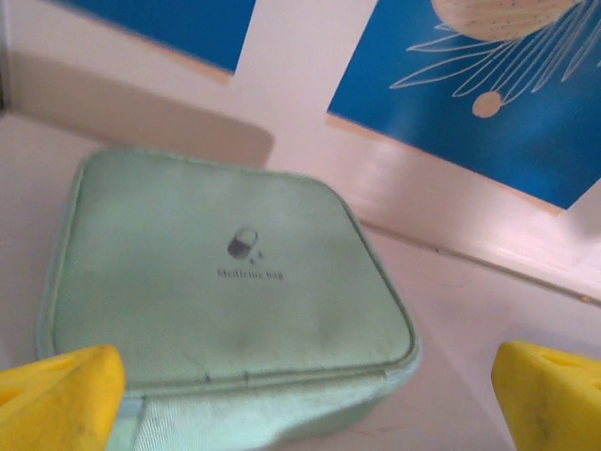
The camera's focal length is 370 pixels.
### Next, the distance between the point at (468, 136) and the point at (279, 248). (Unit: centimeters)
34.5 centimeters

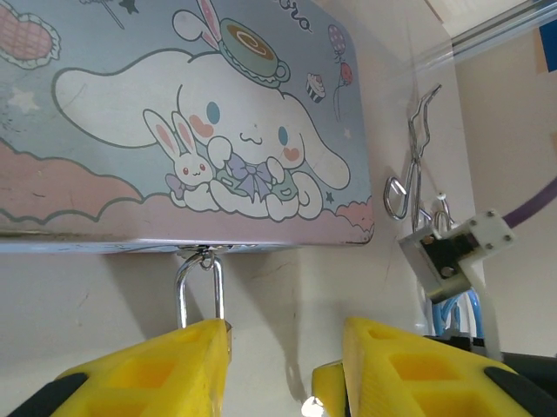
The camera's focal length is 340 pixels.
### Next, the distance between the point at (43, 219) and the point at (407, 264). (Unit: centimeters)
34.9 centimeters

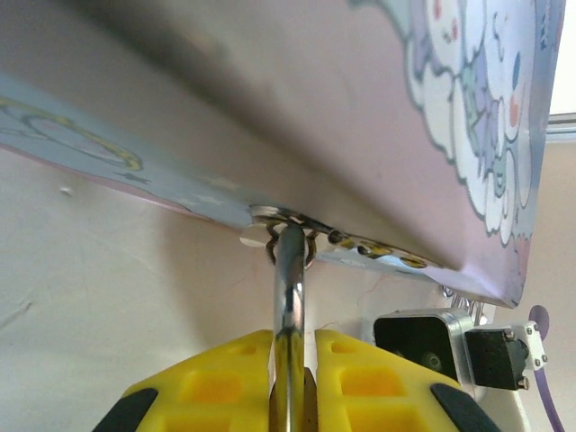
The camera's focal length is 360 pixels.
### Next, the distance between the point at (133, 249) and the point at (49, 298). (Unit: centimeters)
2.1 centimeters

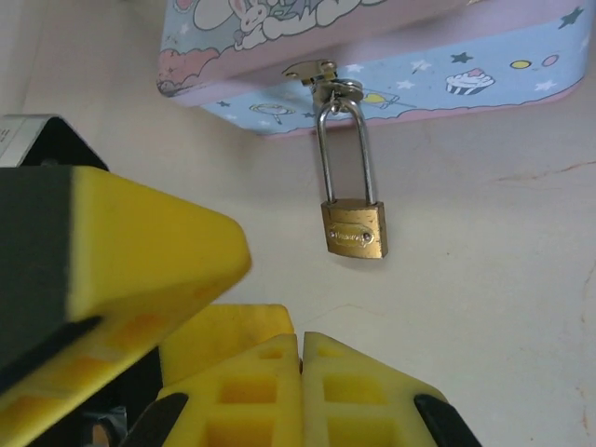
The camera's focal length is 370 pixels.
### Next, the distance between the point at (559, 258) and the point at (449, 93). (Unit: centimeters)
7.6 centimeters

